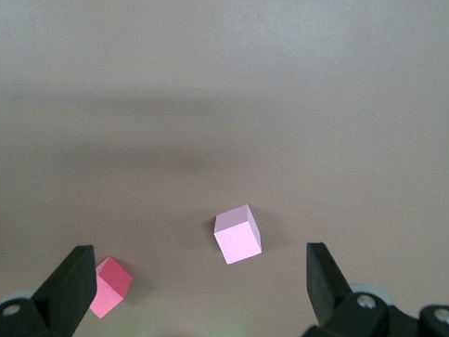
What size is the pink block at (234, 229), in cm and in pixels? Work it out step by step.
Physical size ≈ 8.0 cm
Edges: (228, 211), (245, 257)
Size in the image = √((245 − 228)² + (257 − 211)²) = 49 px
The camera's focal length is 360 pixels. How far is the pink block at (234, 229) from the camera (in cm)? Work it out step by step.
Distance from the camera = focal length × physical size / size in the image = 360 × 8.0 / 49 = 58.8 cm
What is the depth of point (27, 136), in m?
0.620
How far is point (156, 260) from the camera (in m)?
0.654
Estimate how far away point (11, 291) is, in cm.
67.8
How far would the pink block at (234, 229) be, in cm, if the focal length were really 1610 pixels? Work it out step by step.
Distance from the camera = focal length × physical size / size in the image = 1610 × 8.0 / 49 = 262.9 cm
